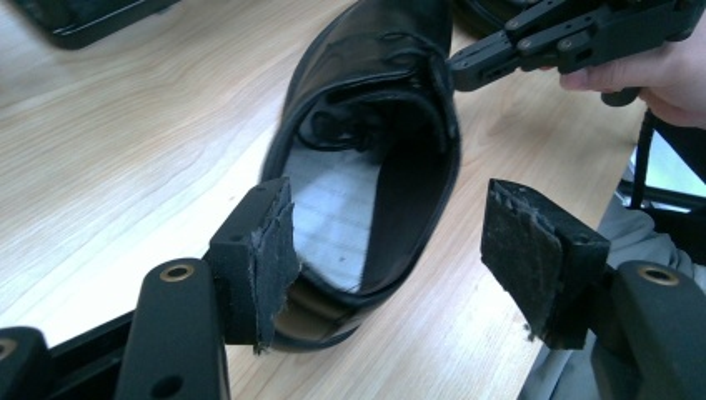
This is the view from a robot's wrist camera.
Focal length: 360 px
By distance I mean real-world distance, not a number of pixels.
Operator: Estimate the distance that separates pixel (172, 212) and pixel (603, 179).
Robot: about 366 mm
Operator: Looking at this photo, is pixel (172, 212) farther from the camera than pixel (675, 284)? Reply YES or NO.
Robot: YES
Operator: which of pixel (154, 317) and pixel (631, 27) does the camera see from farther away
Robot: pixel (631, 27)
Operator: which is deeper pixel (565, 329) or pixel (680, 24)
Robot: pixel (680, 24)
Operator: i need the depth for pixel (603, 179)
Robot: about 339 mm
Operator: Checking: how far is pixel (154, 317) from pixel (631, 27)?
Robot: about 252 mm
